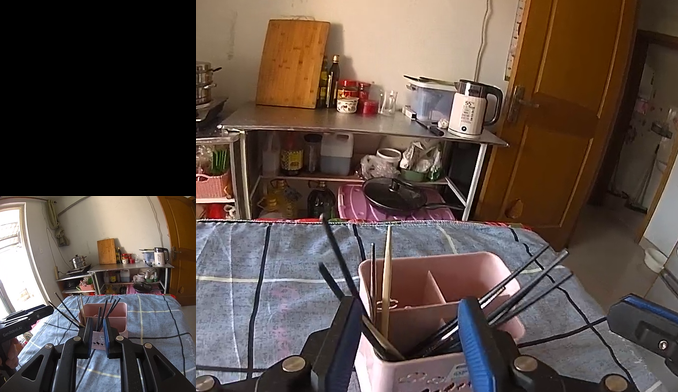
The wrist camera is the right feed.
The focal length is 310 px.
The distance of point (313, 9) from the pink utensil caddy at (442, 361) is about 158 cm.
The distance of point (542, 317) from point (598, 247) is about 218 cm.
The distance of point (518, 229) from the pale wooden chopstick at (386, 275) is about 48 cm.
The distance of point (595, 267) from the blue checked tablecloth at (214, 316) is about 224 cm.
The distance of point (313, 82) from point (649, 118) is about 358 cm.
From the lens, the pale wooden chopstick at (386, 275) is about 24 cm away.
